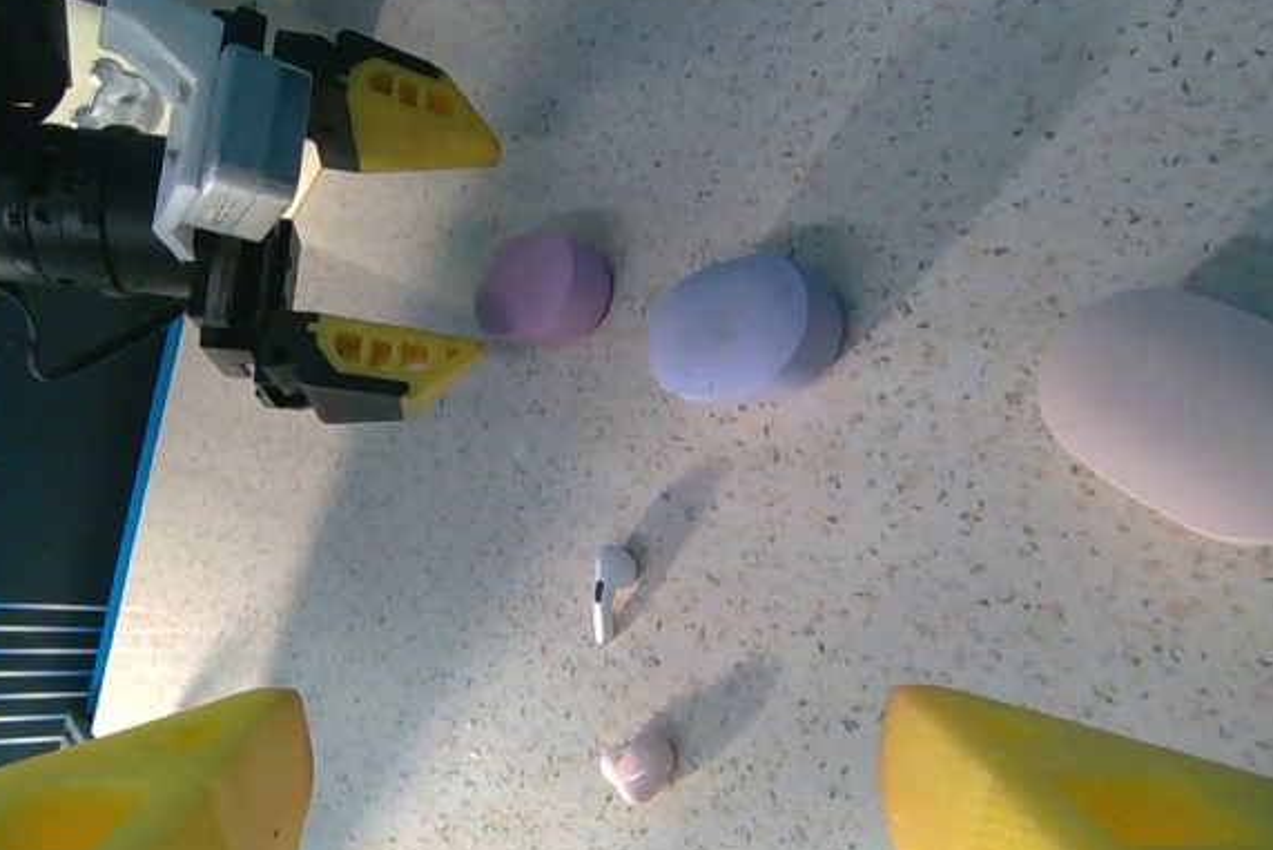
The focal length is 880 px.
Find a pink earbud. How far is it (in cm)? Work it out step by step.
Location: (638, 766)
Edges: (609, 783), (673, 751)
Size in the image = sqrt((673 - 609)^2 + (783 - 751)^2) = 72 px
Actual size ≈ 2.2 cm
Depth = focal length * actual size / size in the image = 880 * 2.2 / 72 = 26.9 cm
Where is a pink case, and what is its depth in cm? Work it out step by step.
Location: (1180, 411)
Edges: (1163, 288), (1163, 516)
Size in the image = 516 - 288 = 228 px
Actual size ≈ 4.6 cm
Depth = focal length * actual size / size in the image = 880 * 4.6 / 228 = 17.8 cm
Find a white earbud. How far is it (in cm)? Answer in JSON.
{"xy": [609, 590], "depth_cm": 28.9}
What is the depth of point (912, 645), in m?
0.22
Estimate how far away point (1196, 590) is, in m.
0.18
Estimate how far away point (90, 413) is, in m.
0.72
